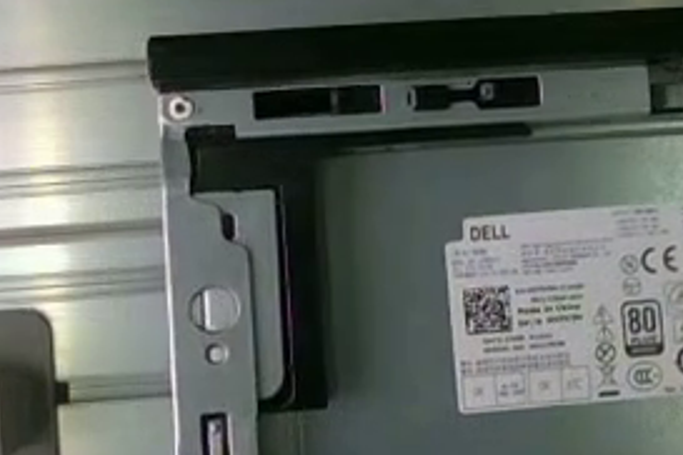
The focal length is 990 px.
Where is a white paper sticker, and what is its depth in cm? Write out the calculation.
Location: (579, 306)
Endpoints: (616, 208), (632, 395)
Apparent size = √((632 - 616)² + (395 - 208)²) = 188 px
Real size ≈ 4.1 cm
Distance from the camera = focal length · real size / apparent size = 990 · 4.1 / 188 = 21.6 cm
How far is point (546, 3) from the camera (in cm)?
38.2
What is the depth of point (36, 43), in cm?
37.7
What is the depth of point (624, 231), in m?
0.218
